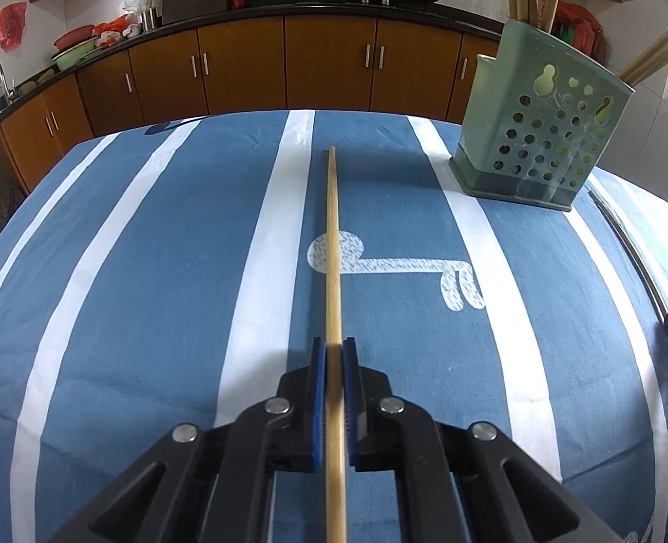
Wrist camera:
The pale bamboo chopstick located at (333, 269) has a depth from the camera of 15.4cm.
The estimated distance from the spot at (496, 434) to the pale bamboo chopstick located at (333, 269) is 11.1cm.
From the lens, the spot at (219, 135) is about 26.7cm away.
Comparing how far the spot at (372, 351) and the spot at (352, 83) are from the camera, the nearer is the spot at (372, 351).
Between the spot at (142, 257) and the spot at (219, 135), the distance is 16.6cm.
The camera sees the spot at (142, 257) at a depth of 16.3cm.
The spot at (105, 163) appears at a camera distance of 24.5cm.
